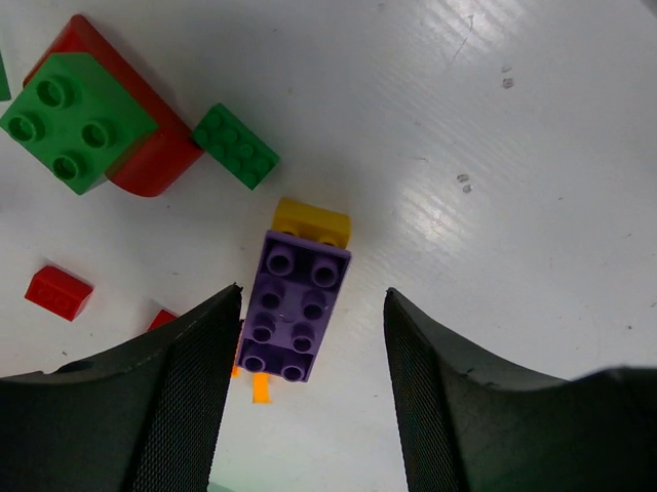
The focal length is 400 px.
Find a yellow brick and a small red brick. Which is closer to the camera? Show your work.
Yellow brick: at (312, 220), depth ≈ 15.1 cm
Small red brick: at (58, 293), depth ≈ 18.8 cm
Comparison: 15.1 < 18.8
Closer to the camera: yellow brick
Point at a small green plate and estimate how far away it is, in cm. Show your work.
Location: (235, 146)
Edges: (203, 119), (266, 175)
Size in pixels = √((266 - 203)² + (175 - 119)²) = 84 px
Real size ≈ 3.1 cm
Distance = focal length · real size / size in pixels = 400 · 3.1 / 84 = 14.8 cm
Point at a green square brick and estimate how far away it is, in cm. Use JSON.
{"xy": [76, 120], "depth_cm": 12.3}
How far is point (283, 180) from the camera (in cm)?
16.9
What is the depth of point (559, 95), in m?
0.151
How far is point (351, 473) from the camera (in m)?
0.256
